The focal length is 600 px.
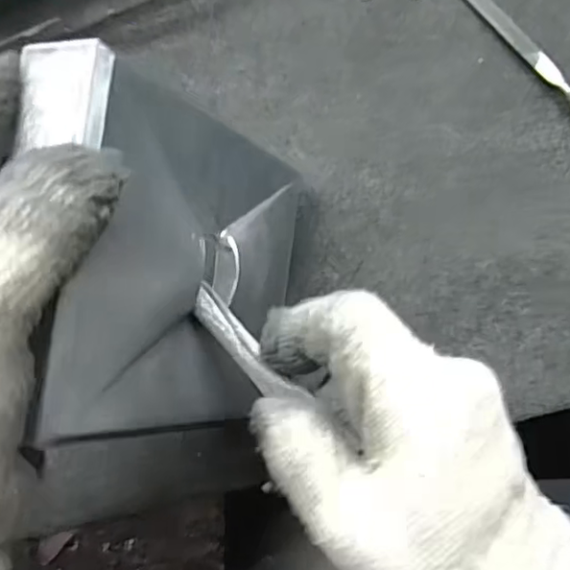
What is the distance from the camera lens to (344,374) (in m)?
0.208

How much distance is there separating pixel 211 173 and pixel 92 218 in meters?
0.076

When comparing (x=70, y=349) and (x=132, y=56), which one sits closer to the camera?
(x=70, y=349)

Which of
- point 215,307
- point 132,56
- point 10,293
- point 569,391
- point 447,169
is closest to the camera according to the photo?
point 10,293

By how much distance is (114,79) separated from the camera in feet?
0.692

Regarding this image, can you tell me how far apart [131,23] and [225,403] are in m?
0.235

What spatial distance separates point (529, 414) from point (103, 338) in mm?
206

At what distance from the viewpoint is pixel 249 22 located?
354 mm

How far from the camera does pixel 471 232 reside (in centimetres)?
31.0

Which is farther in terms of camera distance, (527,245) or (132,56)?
(132,56)

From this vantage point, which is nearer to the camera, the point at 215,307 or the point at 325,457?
the point at 325,457

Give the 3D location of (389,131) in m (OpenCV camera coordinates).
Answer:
(0.058, -0.084, 0.330)

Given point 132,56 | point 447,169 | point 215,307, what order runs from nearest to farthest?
point 215,307, point 447,169, point 132,56

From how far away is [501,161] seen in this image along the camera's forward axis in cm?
31.5

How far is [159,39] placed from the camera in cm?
36.6

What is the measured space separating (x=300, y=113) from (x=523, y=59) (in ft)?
0.411

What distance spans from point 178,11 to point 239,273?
0.189 m

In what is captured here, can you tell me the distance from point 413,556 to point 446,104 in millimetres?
236

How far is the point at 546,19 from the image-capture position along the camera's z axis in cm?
32.6

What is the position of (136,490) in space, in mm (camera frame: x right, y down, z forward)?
(-76, 108, 325)

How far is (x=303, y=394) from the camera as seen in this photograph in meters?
0.237

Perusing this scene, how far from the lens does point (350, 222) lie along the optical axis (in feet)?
1.069

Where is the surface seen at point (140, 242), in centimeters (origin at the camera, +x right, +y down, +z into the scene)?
(-4.9, -1.5, 22.3)
